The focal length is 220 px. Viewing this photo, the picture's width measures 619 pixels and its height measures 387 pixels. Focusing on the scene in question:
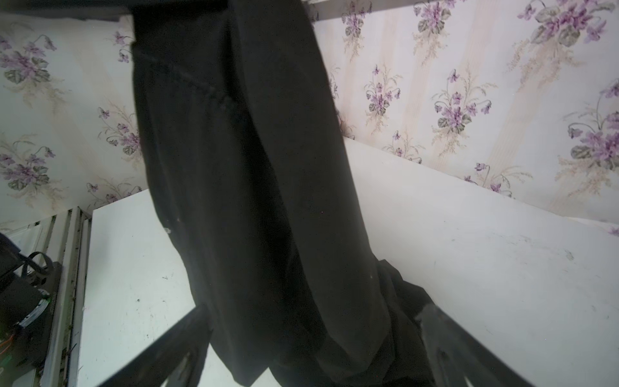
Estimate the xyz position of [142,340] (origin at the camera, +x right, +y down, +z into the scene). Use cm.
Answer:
(-22.9, 18.6, 29.0)

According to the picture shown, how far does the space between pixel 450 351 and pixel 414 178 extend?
0.497m

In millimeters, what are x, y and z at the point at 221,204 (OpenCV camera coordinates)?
(-44, 6, 103)

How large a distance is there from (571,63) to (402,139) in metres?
0.319

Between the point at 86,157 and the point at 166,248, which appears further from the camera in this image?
the point at 86,157

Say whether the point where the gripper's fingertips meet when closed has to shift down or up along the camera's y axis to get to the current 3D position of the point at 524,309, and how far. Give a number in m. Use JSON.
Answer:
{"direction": "down", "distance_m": 0.091}

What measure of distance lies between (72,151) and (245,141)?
2.292 ft

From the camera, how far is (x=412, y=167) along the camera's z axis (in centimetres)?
56.3

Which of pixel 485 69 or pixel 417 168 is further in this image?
pixel 417 168

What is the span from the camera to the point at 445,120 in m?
0.526

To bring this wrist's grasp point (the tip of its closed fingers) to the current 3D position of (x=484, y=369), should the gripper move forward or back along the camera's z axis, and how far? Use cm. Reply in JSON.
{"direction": "back", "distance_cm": 3.5}

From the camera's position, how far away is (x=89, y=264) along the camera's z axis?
0.402 m

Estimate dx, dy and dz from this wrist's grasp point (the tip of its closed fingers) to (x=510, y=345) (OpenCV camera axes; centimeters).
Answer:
(22.8, 11.6, 15.5)

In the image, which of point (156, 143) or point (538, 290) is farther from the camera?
point (538, 290)

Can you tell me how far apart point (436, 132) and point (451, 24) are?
0.700 feet

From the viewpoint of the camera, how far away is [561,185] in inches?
16.05

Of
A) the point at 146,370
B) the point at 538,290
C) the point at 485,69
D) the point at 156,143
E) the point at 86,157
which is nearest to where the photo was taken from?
the point at 146,370

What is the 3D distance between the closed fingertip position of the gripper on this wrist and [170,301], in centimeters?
33.8

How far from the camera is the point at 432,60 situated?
1.677ft

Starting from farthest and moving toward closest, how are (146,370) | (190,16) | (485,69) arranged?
(485,69) → (190,16) → (146,370)

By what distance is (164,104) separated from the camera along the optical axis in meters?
0.095

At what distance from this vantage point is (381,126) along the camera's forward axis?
66.3 centimetres

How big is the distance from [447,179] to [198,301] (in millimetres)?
538

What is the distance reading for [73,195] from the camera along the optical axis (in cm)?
54.8

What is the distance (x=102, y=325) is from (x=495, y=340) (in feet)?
1.705

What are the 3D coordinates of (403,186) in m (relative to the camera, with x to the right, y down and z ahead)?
(0.208, -0.010, 0.501)

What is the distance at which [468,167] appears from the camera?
20.29 inches
